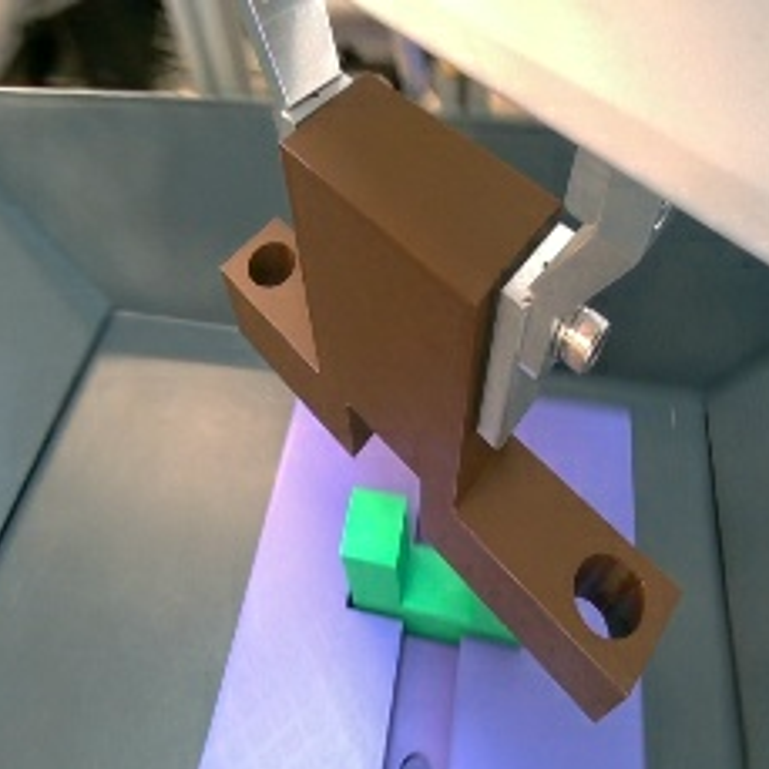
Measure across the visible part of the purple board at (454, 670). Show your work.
True size ≈ 22.5 cm
Edge pixels: (244, 615), (640, 720)
Apparent size = √((640 − 244)² + (720 − 615)²) = 410 px
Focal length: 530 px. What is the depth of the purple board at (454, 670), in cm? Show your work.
Depth = focal length × true size ÷ apparent size = 530 × 22.5 ÷ 410 = 29.1 cm
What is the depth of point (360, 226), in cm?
11.6
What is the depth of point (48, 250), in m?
0.473
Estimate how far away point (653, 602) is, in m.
0.148
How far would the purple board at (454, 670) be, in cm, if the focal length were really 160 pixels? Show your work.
Depth = focal length × true size ÷ apparent size = 160 × 22.5 ÷ 410 = 8.8 cm
